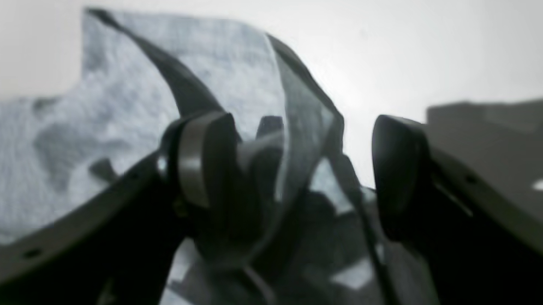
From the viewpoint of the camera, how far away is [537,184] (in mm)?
104

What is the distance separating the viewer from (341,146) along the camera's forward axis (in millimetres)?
118

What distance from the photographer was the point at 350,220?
0.11m

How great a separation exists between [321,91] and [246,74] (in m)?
0.03

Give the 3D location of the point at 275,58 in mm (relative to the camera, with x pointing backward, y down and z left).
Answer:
(-128, -40, -2)

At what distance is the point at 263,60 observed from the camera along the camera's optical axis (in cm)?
12.7

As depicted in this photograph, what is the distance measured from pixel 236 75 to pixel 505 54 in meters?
0.11

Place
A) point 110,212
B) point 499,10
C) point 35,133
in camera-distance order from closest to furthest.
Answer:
1. point 110,212
2. point 499,10
3. point 35,133

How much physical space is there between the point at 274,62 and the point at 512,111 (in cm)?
9.5

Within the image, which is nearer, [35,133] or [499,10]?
[499,10]

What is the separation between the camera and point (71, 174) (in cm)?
15.9

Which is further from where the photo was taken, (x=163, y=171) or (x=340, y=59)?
(x=340, y=59)

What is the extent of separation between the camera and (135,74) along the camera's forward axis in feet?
0.47

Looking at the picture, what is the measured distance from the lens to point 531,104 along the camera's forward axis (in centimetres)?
10.2

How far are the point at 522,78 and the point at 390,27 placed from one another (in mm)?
53

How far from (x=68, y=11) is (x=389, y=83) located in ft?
0.61

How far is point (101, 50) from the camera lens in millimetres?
151

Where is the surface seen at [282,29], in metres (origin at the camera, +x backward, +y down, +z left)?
(-0.135, -0.056, -0.006)

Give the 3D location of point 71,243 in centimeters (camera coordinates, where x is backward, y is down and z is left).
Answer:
(-5.7, 1.6, 3.6)

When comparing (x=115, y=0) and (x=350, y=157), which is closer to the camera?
(x=350, y=157)

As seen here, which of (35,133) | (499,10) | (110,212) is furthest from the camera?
(35,133)

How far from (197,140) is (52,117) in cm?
11.7

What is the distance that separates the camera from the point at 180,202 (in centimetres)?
8.6
